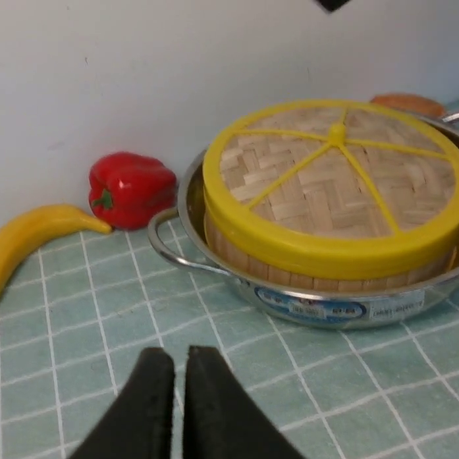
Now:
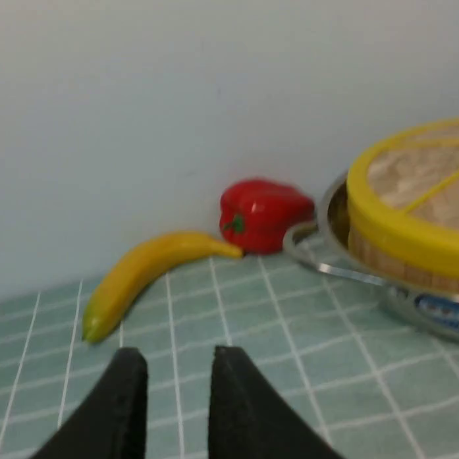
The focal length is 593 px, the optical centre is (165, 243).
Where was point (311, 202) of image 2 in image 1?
[174, 177]
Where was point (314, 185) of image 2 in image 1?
[176, 159]
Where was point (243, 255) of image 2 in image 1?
[112, 230]
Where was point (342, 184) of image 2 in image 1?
[199, 168]
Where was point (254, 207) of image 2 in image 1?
[121, 184]
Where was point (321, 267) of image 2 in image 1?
[180, 259]
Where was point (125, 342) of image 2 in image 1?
[3, 327]
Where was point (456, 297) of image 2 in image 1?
[285, 291]
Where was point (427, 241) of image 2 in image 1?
[265, 240]
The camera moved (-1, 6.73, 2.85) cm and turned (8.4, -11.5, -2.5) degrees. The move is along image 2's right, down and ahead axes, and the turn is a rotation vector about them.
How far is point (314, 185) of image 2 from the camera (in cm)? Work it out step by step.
In image 1: (176, 159)
Lens distortion: small
Corrected for the turn = (176, 159) rotated by (-8.4, 11.5, 2.5) degrees = (298, 249)
Disparity in y = 249 - 185 = 64 px
Pixels from centre = 249 - 243 = 6 px
Depth = (focal length × move down - pixels from centre × move ahead) / disparity = (593 × 6.73 - 6 × 2.85) / 64 = (3990.89 - 17.1) / 64 = 3973.79 / 64 = 62.1 cm
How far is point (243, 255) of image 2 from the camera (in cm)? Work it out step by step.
In image 1: (112, 230)
Lens distortion: small
Corrected for the turn = (112, 230) rotated by (-8.4, 11.5, 2.5) degrees = (230, 318)
Disparity in y = 318 - 255 = 63 px
Pixels from centre = 318 - 243 = 75 px
Depth = (focal length × move down - pixels from centre × move ahead) / disparity = (593 × 6.73 - 75 × 2.85) / 63 = (3990.89 - 213.75) / 63 = 3777.14 / 63 = 60.0 cm
